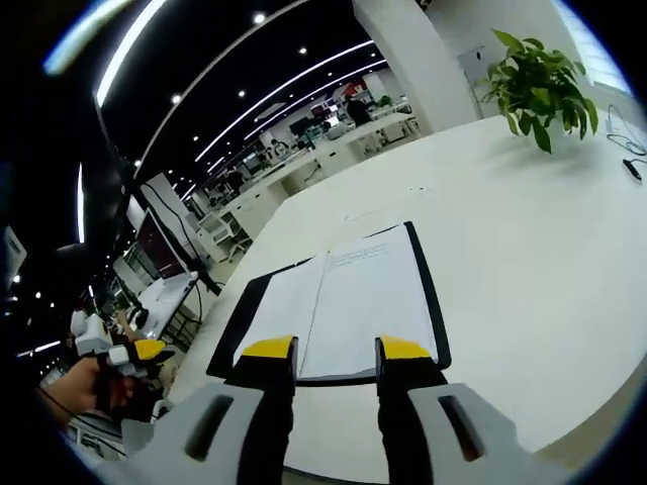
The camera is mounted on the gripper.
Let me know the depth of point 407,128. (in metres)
~4.150 metres.
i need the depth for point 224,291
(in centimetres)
~66.1 centimetres.
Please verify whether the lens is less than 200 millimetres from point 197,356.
No.
